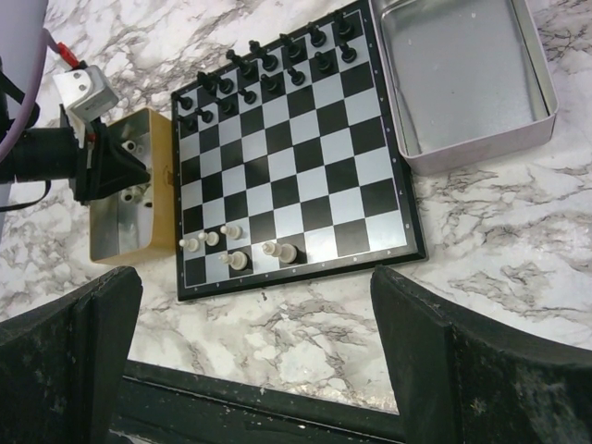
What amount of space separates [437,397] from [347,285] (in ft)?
0.974

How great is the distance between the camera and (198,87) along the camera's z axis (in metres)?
0.515

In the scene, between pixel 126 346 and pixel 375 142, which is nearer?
pixel 126 346

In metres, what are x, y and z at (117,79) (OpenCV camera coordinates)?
(-0.291, -0.232, 0.631)

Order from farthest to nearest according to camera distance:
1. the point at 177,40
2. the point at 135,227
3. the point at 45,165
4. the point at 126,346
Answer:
the point at 177,40, the point at 135,227, the point at 45,165, the point at 126,346

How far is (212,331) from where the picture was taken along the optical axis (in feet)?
1.474

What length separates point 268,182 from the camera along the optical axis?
43.4 cm

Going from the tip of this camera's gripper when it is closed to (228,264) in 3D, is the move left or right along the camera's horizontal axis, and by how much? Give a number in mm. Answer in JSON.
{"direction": "left", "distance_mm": 55}

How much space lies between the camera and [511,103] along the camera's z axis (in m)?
0.353

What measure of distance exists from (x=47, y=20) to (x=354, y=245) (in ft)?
2.705

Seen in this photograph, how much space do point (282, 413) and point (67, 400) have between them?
0.337 metres

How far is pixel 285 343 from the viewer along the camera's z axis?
15.98 inches

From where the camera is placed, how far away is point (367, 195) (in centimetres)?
38.1

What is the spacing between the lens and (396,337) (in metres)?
0.122

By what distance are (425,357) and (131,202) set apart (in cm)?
52.3

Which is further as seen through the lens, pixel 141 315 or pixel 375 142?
pixel 141 315

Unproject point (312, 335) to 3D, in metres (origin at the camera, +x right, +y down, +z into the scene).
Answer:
(0.015, 0.111, 0.396)

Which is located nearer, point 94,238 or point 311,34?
point 311,34

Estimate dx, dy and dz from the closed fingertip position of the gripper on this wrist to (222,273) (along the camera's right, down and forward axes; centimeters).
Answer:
(-6.6, 3.7, 28.9)

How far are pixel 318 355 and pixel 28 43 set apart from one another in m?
0.899

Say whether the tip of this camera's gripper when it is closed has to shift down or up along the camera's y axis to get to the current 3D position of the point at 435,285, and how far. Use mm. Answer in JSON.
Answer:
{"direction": "down", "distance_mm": 35}

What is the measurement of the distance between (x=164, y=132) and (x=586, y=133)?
441 millimetres

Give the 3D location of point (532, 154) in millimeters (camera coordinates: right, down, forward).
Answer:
(193, -56, 341)

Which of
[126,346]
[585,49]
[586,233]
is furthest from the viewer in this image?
[585,49]

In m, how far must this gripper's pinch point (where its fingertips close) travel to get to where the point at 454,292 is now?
0.251

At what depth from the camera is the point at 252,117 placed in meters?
0.461

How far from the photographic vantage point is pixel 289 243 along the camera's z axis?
40.8 centimetres
